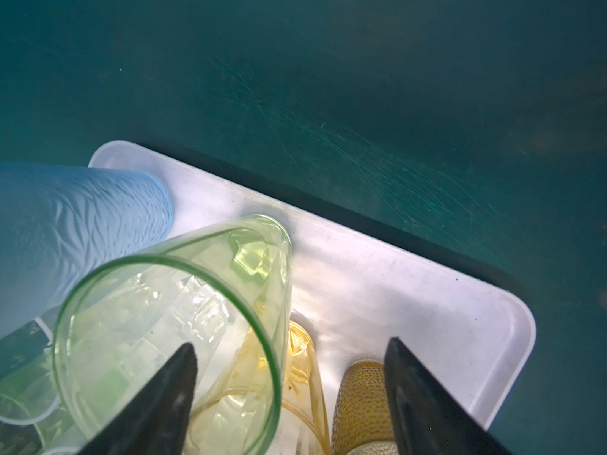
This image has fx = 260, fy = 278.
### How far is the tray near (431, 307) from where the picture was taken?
about 0.220 meters

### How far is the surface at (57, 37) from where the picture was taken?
about 0.197 meters

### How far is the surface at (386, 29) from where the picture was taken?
about 0.183 meters

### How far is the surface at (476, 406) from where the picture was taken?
about 0.235 meters

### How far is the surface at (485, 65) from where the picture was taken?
about 0.184 meters

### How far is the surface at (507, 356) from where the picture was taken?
about 0.223 meters

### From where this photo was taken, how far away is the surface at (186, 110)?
about 0.203 meters

